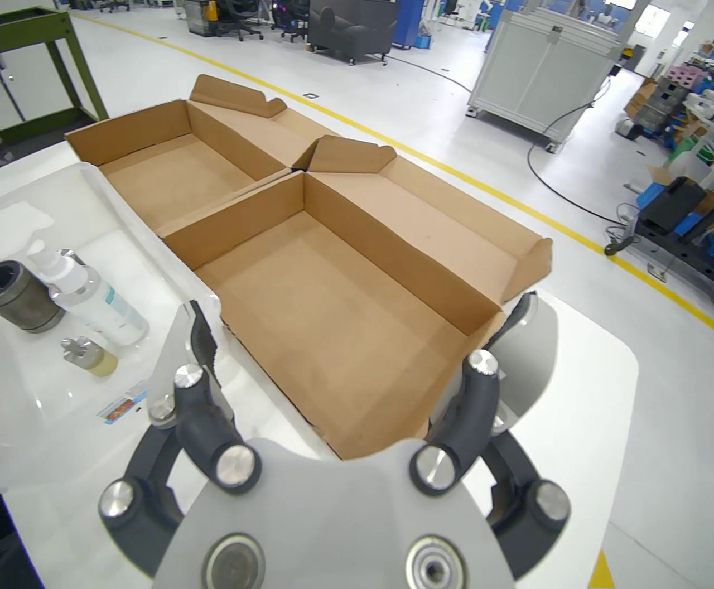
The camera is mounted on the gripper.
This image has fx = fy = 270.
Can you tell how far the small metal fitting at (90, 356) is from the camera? 24.1cm
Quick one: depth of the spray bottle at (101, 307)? 23.5cm
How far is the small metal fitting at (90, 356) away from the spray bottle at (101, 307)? 5.1cm
